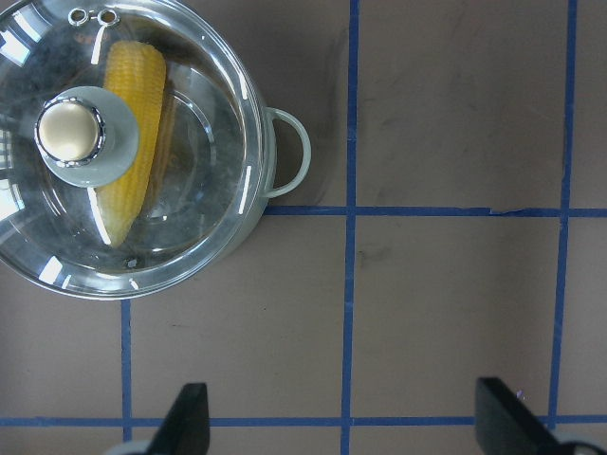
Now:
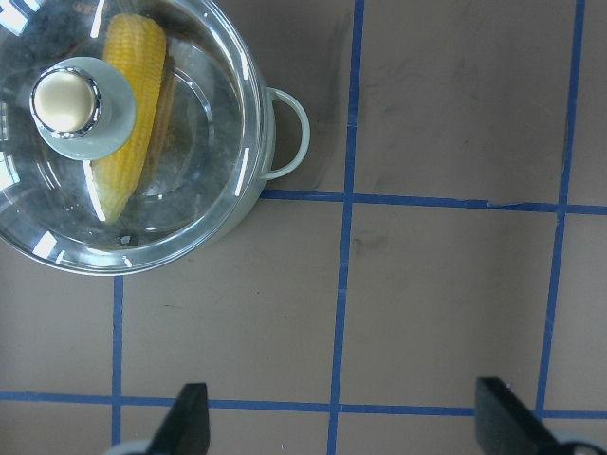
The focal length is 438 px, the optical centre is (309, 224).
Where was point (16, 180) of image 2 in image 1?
[21, 207]
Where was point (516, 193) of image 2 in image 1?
[518, 200]
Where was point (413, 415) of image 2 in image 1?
[426, 426]
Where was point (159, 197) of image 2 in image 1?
[164, 218]
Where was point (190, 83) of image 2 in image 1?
[190, 105]
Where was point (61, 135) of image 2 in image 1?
[66, 163]
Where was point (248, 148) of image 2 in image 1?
[250, 166]
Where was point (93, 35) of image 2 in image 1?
[93, 62]
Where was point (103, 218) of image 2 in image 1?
[109, 242]
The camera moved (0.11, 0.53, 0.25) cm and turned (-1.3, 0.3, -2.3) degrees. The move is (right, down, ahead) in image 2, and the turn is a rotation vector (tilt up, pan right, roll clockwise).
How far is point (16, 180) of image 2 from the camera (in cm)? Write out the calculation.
Same point in image 1: (21, 207)
Lens distortion: small
With the camera's turn undone = (21, 207) rotated by (1.3, -0.3, 2.3) degrees = (18, 185)
Parallax in y = 185 − 180 = 5 px, too small to triangulate
Depth ≈ 35.3 cm
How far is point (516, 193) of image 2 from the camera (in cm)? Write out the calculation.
Same point in image 1: (518, 200)
Lens distortion: small
With the camera's turn undone = (518, 200) rotated by (1.3, -0.3, 2.3) degrees = (516, 198)
Parallax in y = 198 − 193 = 5 px, too small to triangulate
Depth ≈ 47.7 cm
